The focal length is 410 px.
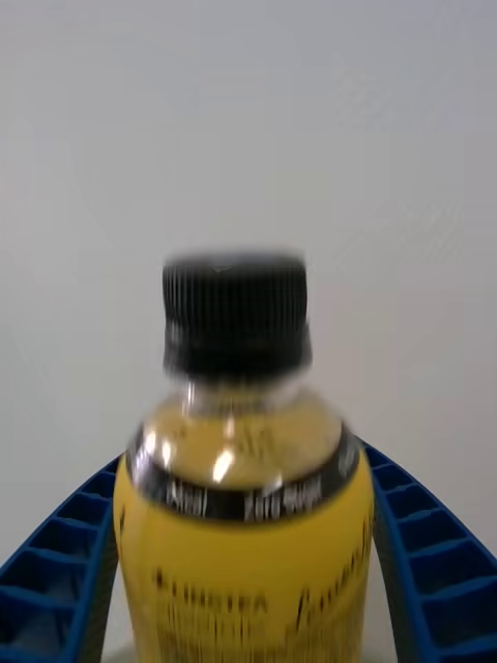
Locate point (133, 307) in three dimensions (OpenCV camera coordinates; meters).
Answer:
(-0.073, -0.016, 0.261)

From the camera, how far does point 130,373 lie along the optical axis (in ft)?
0.88

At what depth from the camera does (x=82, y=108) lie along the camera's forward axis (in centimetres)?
25.6

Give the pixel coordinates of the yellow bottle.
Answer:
(243,539)

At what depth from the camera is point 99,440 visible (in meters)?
0.28

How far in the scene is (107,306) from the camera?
265mm

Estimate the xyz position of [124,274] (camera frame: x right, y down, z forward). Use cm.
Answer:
(-7.8, -3.7, 26.0)

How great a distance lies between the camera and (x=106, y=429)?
0.28 meters

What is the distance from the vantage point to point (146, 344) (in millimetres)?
261

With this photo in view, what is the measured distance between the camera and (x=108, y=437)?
0.28m

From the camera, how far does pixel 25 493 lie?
315 mm
